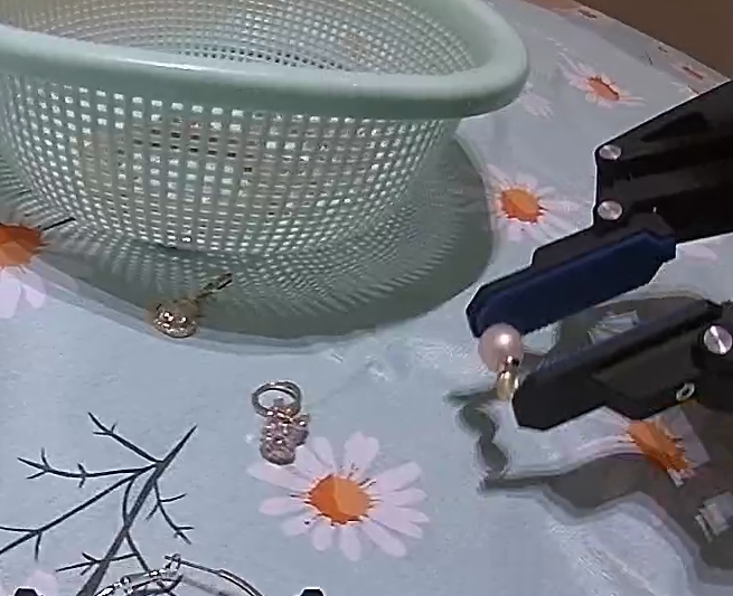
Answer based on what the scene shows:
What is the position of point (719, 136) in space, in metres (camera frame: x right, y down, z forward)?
(0.109, -0.052, 0.185)

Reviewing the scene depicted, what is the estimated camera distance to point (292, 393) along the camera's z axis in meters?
0.181

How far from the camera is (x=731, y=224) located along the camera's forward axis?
0.184 metres

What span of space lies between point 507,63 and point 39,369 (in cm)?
16.4

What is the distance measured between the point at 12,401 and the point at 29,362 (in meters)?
0.014

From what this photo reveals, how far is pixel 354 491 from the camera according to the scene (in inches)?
6.25

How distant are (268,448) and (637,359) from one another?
0.090 metres

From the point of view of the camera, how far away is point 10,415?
146 millimetres

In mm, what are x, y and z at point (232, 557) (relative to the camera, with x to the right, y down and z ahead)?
(-27, 54, 135)

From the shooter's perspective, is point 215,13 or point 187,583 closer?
point 187,583

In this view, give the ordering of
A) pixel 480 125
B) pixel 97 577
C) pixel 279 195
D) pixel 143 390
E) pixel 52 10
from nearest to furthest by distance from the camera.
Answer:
1. pixel 97 577
2. pixel 143 390
3. pixel 279 195
4. pixel 52 10
5. pixel 480 125

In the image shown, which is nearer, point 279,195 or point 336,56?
point 279,195

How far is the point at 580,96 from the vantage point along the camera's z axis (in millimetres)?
424

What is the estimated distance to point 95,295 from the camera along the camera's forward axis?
187 mm

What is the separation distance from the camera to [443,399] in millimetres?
191

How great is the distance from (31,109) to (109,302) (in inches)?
2.37

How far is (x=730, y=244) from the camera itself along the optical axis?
332 mm

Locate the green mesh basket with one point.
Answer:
(217,79)
